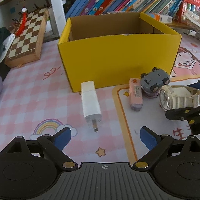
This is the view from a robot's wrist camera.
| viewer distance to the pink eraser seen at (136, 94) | 235mm |
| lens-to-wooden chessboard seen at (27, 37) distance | 357mm |
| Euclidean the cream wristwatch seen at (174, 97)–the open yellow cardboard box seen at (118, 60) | 120mm |
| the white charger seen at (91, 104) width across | 27mm |
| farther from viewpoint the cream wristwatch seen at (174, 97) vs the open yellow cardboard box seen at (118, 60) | the open yellow cardboard box |
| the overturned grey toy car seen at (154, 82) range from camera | 221mm |
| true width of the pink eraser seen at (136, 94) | 26mm |
